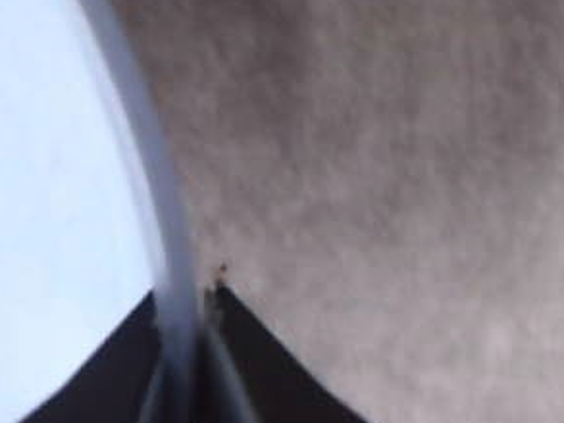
(1) Is pixel (374, 58) out past 10 centimetres from the camera?
Solution: yep
(2) closer one? pixel (478, 412) / pixel (27, 258)
Solution: pixel (27, 258)
(3) pixel (343, 281) further than 43 centimetres from cam
Solution: nope
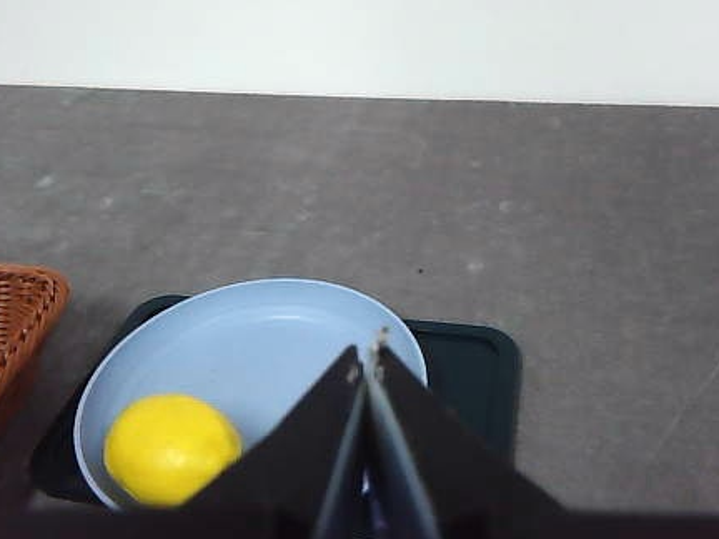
(4) Is pixel (619, 222) out past 20 centimetres from the camera?
Solution: yep
(5) closer one? pixel (298, 165) / pixel (163, 35)
Solution: pixel (298, 165)
(6) pixel (233, 473) further than 13 centimetres from cam
Solution: nope
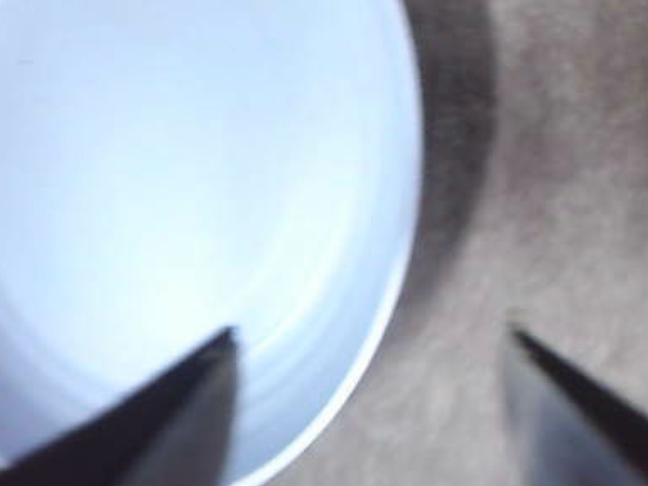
(7) Is pixel (346, 481) out past 38 centimetres from the camera?
Solution: nope
(8) closer one? pixel (218, 213) / pixel (562, 211)
Solution: pixel (562, 211)
(9) pixel (9, 343) further than 10 centimetres from cam
Solution: yep
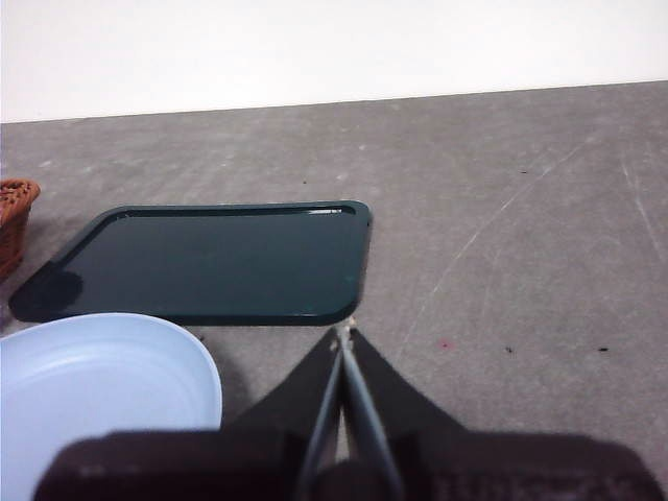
(10) Is pixel (640, 374) out past 20 centimetres from the camera?
Solution: yep
(11) closer one? pixel (535, 92) / pixel (246, 252)
Solution: pixel (246, 252)
(12) pixel (479, 130) further than 120 centimetres from cam
Solution: nope
